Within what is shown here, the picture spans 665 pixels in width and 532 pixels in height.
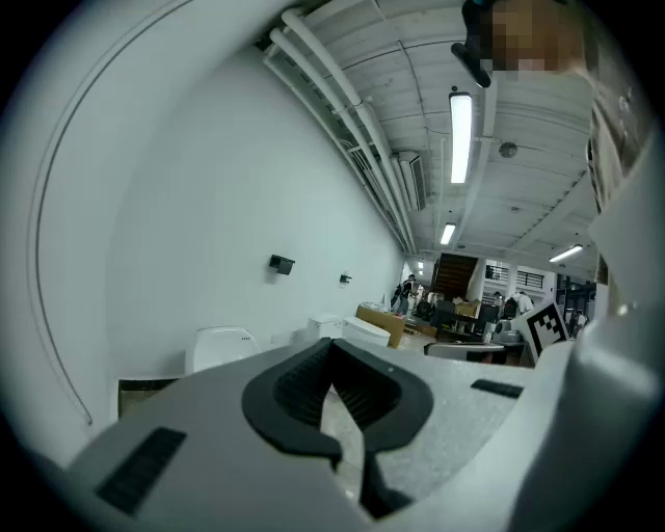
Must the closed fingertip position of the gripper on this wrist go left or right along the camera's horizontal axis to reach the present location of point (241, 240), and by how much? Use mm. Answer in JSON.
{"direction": "left", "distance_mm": 636}

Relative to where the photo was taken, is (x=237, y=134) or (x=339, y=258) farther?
(x=339, y=258)

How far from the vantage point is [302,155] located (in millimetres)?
1291

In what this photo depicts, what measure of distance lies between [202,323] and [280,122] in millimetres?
1652

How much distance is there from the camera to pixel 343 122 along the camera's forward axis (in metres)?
1.571

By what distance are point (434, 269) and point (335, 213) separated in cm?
517.9

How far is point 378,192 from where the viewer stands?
2.540m

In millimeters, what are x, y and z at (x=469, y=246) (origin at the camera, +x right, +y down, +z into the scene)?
(4040, -461, 3734)

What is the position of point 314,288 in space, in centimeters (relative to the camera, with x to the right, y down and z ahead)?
(-19.6, 28.9, 171.5)

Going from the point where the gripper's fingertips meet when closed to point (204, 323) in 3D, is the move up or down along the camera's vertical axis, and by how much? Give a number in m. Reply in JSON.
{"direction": "down", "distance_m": 0.353}

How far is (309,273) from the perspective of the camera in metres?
1.613

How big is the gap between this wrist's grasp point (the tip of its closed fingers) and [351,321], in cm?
227.0

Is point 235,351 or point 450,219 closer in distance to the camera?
point 235,351

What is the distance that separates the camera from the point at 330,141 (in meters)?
1.564

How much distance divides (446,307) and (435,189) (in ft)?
11.934

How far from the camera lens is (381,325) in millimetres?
2487

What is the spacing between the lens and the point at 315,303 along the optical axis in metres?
1.763

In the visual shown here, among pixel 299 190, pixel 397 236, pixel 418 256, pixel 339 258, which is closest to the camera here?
pixel 299 190

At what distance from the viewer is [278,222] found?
1.226 meters

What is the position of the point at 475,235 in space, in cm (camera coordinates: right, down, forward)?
(360.0, -68.1, 309.0)

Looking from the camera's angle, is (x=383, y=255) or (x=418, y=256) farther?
(x=418, y=256)

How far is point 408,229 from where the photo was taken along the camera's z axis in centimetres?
346.5

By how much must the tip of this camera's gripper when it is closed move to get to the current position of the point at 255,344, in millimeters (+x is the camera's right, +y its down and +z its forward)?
(-471, 442, 715)

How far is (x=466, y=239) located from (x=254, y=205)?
4.844 metres

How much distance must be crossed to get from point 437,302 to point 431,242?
6.441 ft

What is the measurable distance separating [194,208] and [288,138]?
3.159 ft

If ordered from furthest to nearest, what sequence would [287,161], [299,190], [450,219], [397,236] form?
[397,236] > [450,219] > [299,190] > [287,161]
